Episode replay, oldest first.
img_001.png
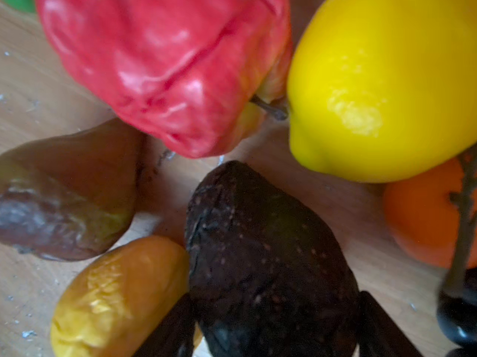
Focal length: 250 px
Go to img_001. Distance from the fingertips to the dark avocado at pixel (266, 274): 28 millimetres.
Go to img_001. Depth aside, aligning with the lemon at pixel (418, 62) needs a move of 37 millimetres right and 80 millimetres up.
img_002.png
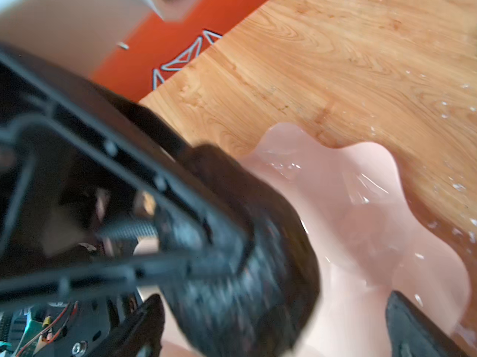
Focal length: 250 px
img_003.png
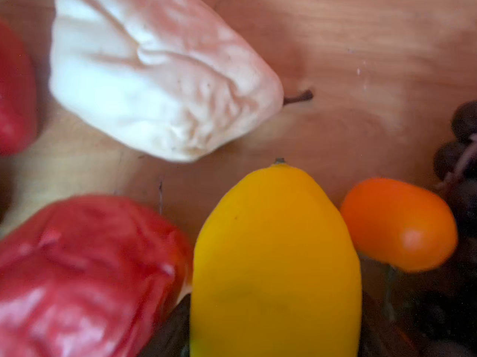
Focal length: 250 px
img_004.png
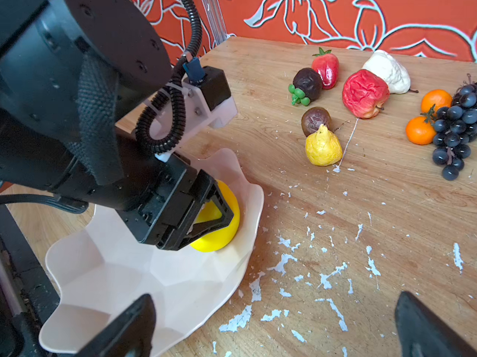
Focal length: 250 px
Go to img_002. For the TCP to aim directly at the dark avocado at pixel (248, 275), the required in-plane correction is 7 millimetres left and 24 millimetres up.
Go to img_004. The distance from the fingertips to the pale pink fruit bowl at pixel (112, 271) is 304 millimetres.
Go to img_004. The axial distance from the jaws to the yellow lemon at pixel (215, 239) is 153 millimetres.
